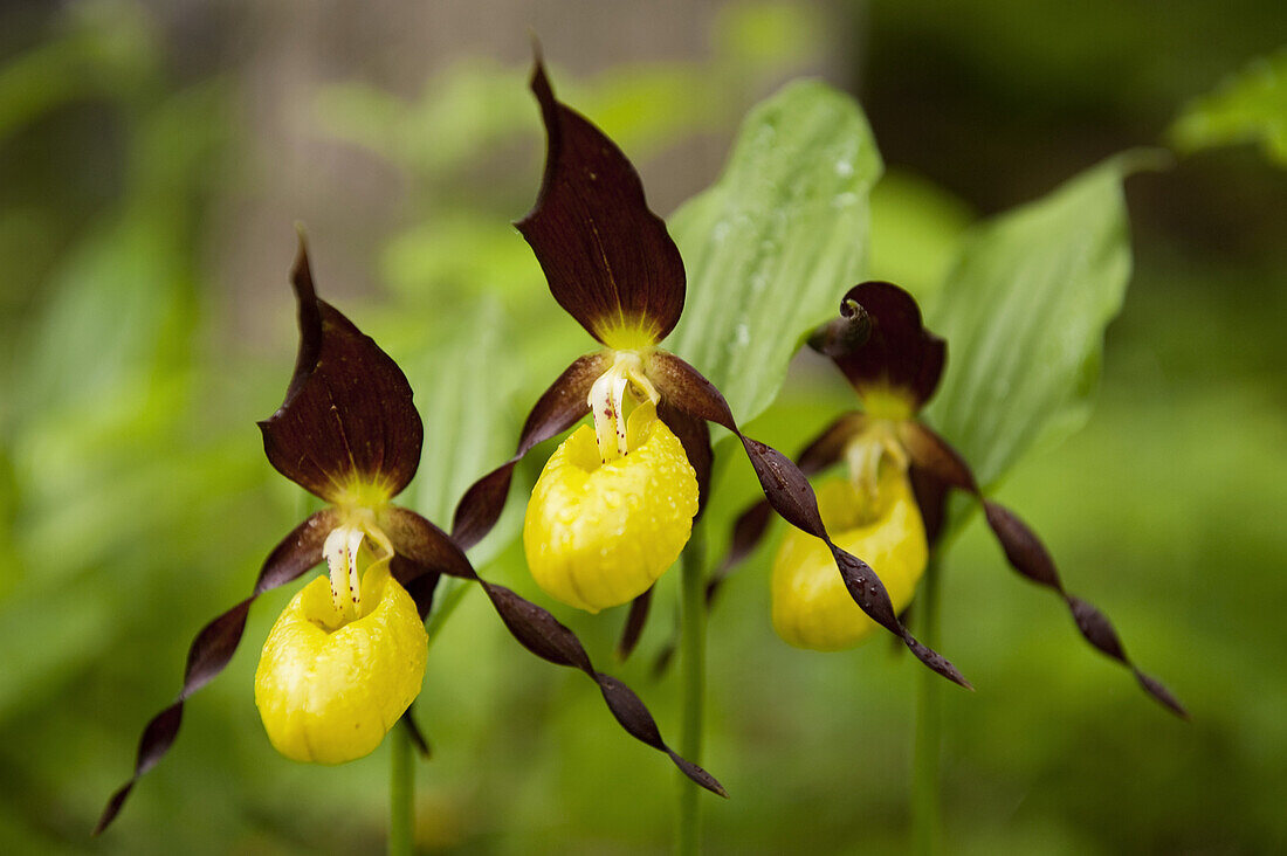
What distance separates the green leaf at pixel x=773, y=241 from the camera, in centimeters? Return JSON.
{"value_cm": 21.2}
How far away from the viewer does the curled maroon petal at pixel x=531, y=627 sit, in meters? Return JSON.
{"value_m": 0.188}
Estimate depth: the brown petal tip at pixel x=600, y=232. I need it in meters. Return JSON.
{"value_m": 0.177}
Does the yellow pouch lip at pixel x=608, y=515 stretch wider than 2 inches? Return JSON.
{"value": false}
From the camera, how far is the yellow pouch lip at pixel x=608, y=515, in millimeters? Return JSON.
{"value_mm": 174}
